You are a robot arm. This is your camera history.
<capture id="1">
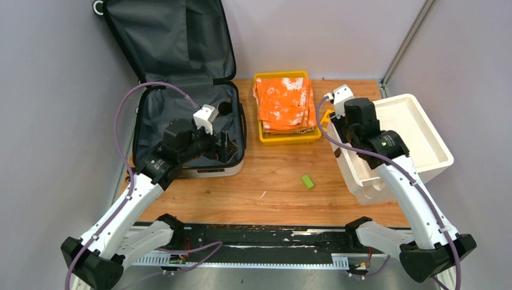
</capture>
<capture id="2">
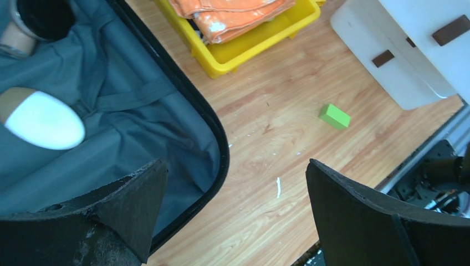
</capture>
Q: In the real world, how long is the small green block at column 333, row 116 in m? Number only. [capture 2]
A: 0.058
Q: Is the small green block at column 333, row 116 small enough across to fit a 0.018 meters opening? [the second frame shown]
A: no
